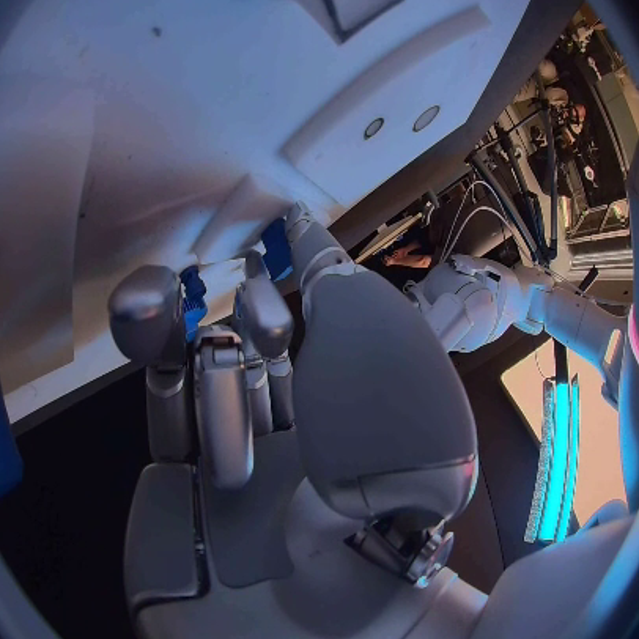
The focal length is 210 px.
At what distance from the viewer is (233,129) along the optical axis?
0.183 ft

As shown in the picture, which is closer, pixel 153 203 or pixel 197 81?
pixel 197 81

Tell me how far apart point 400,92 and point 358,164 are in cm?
5.0

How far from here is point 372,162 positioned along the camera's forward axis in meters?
0.128

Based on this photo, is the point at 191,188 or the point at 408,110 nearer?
the point at 191,188

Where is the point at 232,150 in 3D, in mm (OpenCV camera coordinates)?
(-31, -49, 63)

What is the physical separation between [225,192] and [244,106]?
0.037 metres

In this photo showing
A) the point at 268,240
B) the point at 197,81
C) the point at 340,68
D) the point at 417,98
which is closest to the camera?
the point at 197,81

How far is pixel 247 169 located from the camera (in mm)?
77

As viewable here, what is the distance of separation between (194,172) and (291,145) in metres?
0.042

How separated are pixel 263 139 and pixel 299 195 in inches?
2.20

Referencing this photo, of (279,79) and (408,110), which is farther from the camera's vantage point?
(408,110)

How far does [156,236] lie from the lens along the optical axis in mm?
71

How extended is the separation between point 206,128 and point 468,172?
1.378 meters

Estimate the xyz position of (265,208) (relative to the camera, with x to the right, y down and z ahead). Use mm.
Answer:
(-28, -47, 103)

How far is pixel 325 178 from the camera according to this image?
0.110 meters

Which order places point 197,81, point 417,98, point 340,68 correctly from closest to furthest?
point 197,81 < point 340,68 < point 417,98

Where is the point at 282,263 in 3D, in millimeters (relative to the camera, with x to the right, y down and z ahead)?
(-21, -26, 118)

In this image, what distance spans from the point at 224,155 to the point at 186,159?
15mm

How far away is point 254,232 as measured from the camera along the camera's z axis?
0.116 metres

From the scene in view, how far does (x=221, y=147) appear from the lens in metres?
0.059

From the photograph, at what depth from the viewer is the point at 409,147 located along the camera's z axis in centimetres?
13.7

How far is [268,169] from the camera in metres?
0.086
